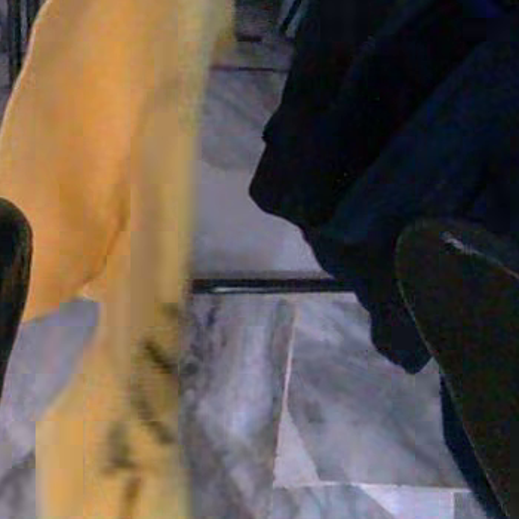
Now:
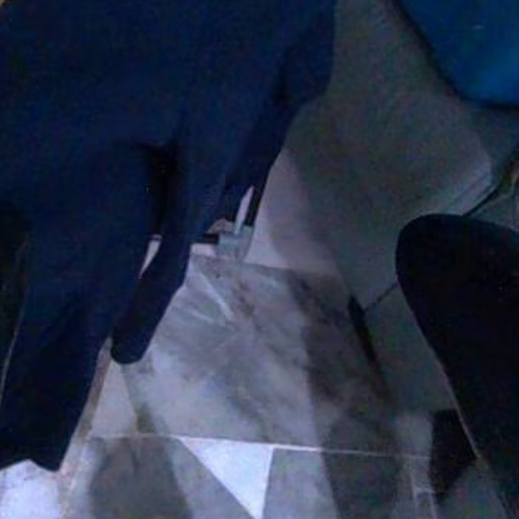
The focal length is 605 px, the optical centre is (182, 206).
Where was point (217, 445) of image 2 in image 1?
[378, 483]
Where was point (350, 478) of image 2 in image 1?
out of view
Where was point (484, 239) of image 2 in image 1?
on the gripper
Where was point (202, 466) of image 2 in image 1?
[368, 504]
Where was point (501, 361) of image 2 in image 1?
on the gripper
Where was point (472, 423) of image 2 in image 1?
on the gripper
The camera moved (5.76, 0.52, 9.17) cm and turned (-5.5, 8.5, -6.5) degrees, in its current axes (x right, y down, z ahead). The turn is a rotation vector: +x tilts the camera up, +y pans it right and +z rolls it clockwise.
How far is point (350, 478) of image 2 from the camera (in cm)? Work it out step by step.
Same point in image 1: out of view, so can't triangulate
Depth ≈ 83.4 cm
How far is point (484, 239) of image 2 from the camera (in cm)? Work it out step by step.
Same point in image 1: it moves with the camera, so can't triangulate
Depth ≈ 8.4 cm
